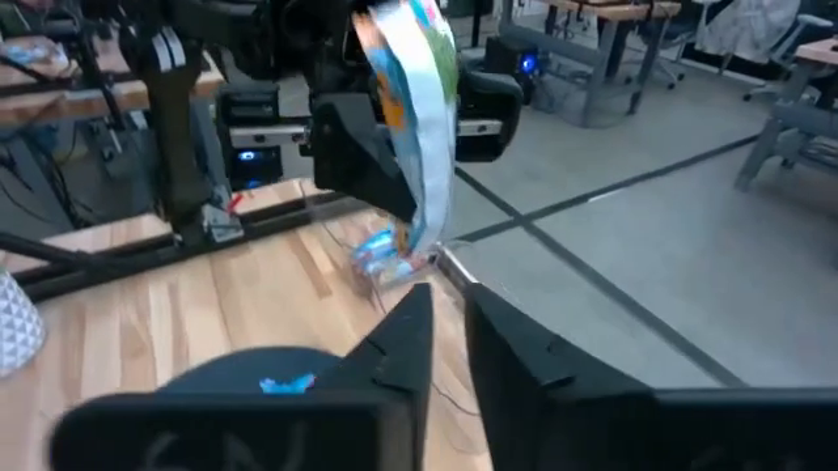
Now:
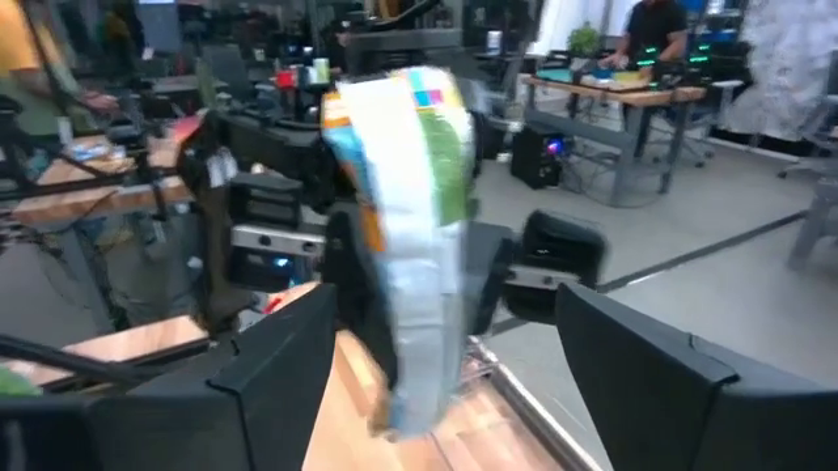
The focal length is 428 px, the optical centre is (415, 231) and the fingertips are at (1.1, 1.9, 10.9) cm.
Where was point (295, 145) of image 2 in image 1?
[236, 15]
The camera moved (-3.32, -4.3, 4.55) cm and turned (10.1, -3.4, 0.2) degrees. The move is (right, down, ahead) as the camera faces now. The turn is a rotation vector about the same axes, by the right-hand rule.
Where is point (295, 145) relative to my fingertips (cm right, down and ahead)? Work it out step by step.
Same point in image 1: (236, 15)
Lens distortion: small
With the camera's turn undone = (236, 15) rotated by (-10.1, 3.4, -0.2) degrees = (275, 107)
Parallax in y = 107 - 145 = -38 px
Pixels from centre = 107 - 231 = -124 px
Depth = (focal length · move down - pixels from centre · move ahead) / parallax = (428 · (-4.3) - (-124) · 4.55) / (-38) = (-1840.4 - (-564.2)) / (-38) = -1276.2 / (-38) = 33.6 cm
Right of the camera = (x - centre x) · depth / focal length = (295 - 415) · 33.6 / 428 = -9.4 cm
Down from the camera = (y - centre y) · depth / focal length = (145 - 231) · 33.6 / 428 = -6.8 cm
From the fingertips = (right, down, depth) - fingertips = (-9.4, -6.8, 33.6) - (1.1, 1.9, 10.9) = (-10.5, -8.7, 22.7) cm
Between the fingers? no
